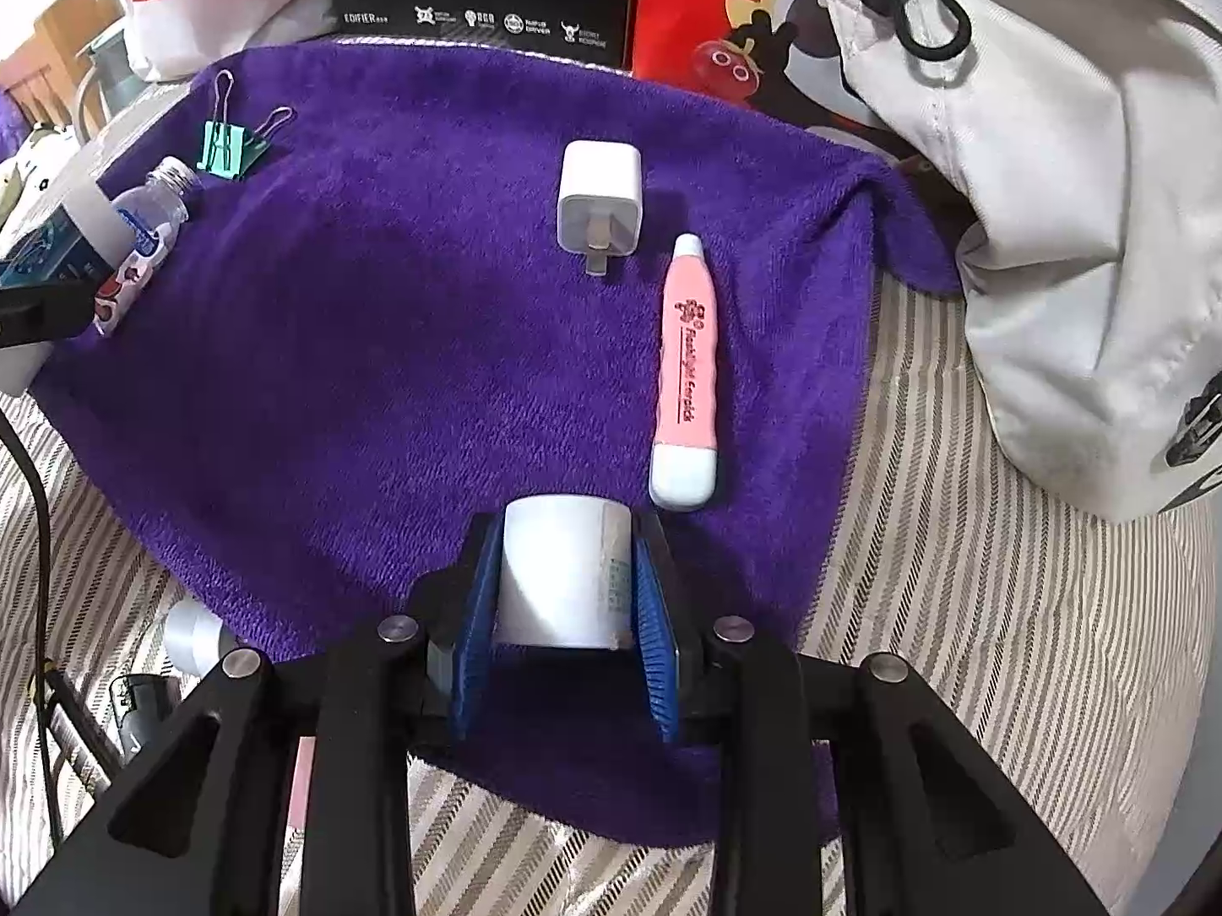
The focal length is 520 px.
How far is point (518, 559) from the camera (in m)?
0.099
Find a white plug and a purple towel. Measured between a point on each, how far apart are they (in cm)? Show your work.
White plug: at (599, 214), depth ~ 15.0 cm
Purple towel: at (369, 351), depth ~ 15.1 cm
Difference across the image ~ 8.2 cm
Depth difference = 15.1 - 15.0 = 0.1 cm
Total distance = sqrt(difference across the image**2 + depth difference**2) = sqrt(8.2**2 + 0.1**2) = 8.2 cm
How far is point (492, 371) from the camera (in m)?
0.147
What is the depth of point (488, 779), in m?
0.084
